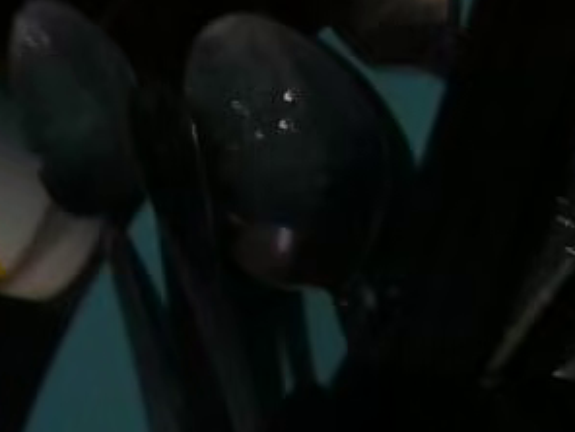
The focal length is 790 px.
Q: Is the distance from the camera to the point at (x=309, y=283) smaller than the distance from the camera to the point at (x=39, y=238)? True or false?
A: true
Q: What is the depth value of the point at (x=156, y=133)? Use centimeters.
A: about 14.7 cm
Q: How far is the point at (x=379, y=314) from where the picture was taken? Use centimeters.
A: about 11.5 cm
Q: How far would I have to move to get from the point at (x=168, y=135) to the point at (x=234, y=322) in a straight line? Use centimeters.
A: about 3.7 cm
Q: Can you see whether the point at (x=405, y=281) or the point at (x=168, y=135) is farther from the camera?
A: the point at (x=168, y=135)
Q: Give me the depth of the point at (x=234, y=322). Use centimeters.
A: about 13.4 cm
